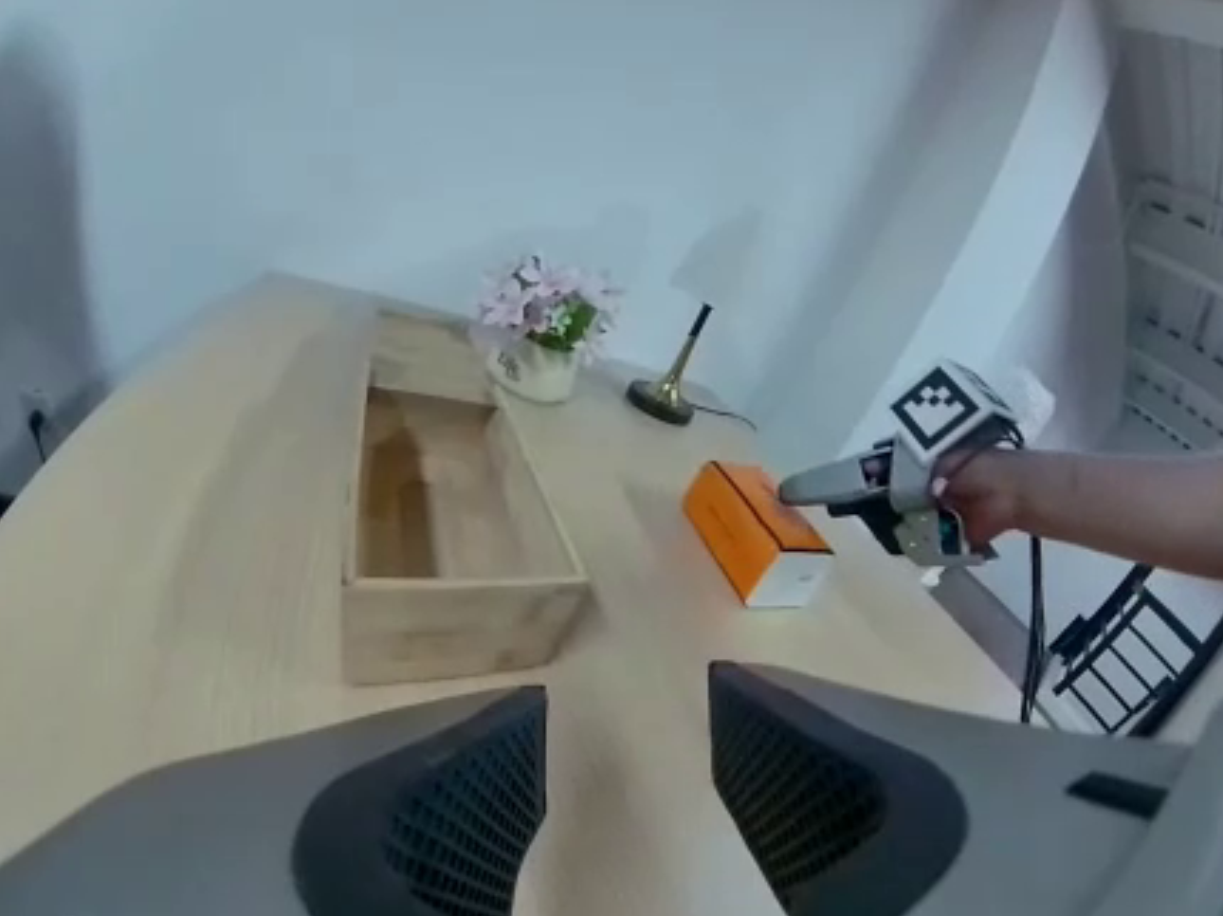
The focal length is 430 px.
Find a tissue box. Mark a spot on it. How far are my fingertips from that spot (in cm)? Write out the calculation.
Where the fingertips would meet: at (663, 665), depth ≈ 11.0 cm
Tissue box: at (769, 550), depth ≈ 35.9 cm
Ahead = object depth - fingertip depth = 35.9 - 11.0 = 24.9 cm
Right of the fingertips ≈ 11.0 cm
Down from the fingertips ≈ 1.8 cm
Straight-line distance = √(ahead² + right² + down²) = √(24.9² + 11.0² + 1.8²) = 27.3 cm
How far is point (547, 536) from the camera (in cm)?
24.5
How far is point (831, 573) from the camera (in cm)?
50.4
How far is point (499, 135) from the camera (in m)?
0.596
